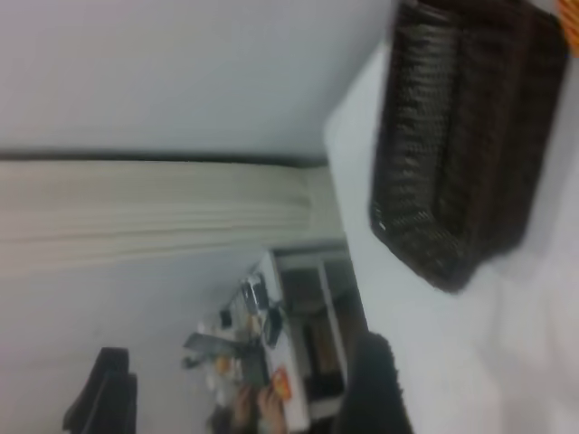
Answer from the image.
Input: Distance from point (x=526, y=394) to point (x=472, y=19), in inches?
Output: 15
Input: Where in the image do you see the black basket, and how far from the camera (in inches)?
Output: (x=461, y=136), 23 inches
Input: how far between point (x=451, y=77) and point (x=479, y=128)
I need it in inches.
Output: 3
